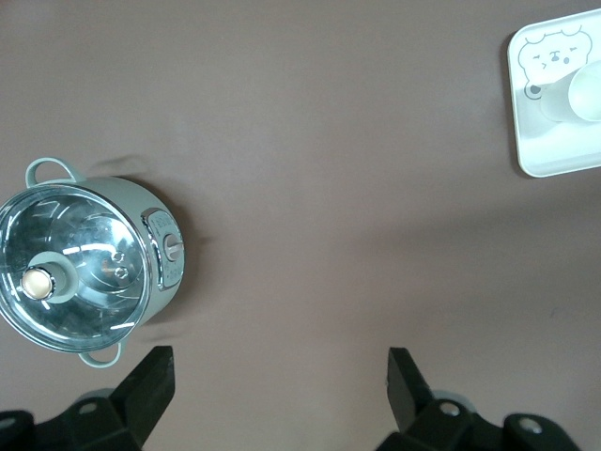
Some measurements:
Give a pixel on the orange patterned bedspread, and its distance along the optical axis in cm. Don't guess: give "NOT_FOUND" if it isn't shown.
NOT_FOUND
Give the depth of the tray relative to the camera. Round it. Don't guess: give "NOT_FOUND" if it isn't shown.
56 centimetres
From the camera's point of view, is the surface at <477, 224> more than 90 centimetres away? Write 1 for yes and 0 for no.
0
